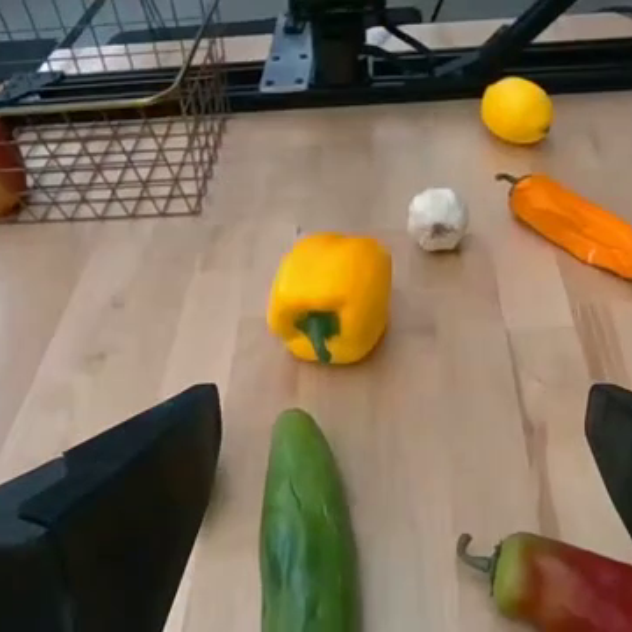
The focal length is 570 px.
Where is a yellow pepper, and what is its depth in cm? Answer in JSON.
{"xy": [332, 288], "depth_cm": 33.5}
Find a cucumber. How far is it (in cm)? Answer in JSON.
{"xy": [308, 552], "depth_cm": 26.5}
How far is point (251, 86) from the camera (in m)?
0.598
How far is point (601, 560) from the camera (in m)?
0.261
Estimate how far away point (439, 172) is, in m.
0.509
